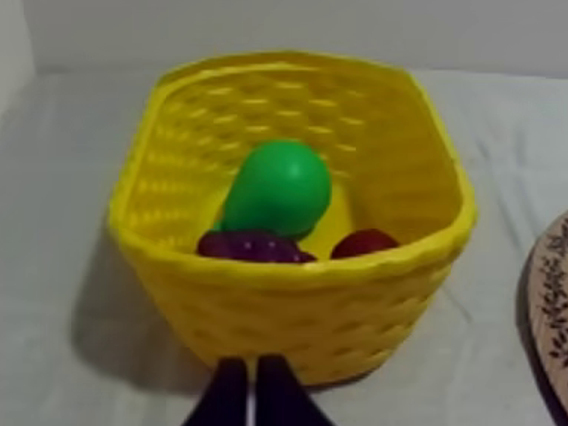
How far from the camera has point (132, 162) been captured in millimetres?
305

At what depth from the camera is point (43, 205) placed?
44.2 cm

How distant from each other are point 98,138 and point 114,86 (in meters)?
0.12

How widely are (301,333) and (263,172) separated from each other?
150 millimetres

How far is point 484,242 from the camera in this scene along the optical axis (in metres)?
0.41

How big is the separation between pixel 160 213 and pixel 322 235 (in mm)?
122

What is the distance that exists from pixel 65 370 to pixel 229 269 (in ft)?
0.50

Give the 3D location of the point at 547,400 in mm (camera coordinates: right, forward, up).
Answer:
(154, 294, -106)

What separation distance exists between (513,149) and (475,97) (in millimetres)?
112

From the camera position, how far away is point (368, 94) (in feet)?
1.34

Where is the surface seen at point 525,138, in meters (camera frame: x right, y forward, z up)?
(0.238, 0.526, 0.073)

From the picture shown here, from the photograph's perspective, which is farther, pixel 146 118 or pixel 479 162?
pixel 479 162

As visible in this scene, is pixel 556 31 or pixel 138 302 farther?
pixel 556 31

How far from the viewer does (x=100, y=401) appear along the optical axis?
11.56 inches

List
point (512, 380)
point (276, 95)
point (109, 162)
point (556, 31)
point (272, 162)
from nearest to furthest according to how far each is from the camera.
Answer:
1. point (512, 380)
2. point (272, 162)
3. point (276, 95)
4. point (109, 162)
5. point (556, 31)

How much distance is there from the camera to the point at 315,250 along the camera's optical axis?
399 millimetres

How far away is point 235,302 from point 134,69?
0.49m

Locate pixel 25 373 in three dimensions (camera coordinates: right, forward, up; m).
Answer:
(-0.153, 0.308, -0.096)

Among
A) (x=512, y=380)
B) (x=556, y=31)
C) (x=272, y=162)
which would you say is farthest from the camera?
(x=556, y=31)

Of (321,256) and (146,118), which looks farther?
(321,256)

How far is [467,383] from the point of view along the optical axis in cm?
31.0

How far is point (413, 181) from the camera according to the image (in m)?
0.36

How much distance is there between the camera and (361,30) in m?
0.64
